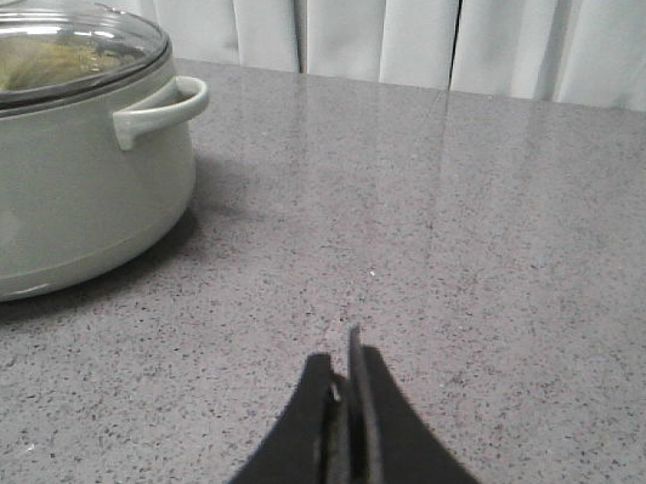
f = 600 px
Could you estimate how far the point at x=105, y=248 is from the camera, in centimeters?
38 centimeters.
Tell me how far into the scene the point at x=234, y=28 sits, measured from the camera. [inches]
31 inches.
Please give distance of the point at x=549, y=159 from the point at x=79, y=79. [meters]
0.43 meters.
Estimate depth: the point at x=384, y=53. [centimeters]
75 centimeters.
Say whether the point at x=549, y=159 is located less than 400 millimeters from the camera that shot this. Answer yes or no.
No.
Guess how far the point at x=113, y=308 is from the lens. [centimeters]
39 centimeters.
